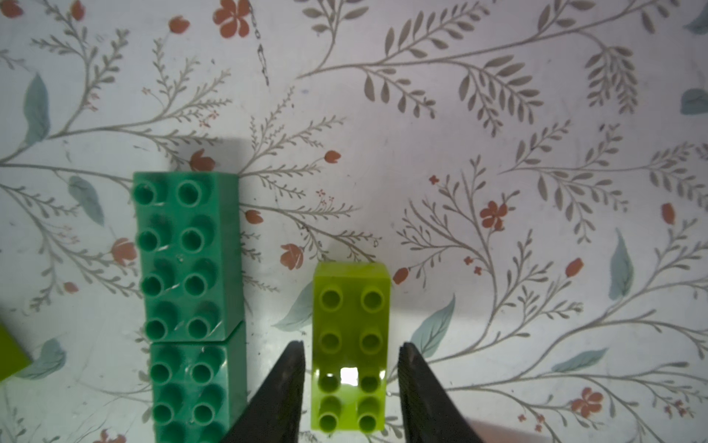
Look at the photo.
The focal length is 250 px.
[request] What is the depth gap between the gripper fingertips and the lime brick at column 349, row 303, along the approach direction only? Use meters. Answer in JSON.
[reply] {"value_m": 0.008}
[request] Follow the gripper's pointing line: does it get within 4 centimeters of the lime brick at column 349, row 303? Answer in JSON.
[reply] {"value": true}
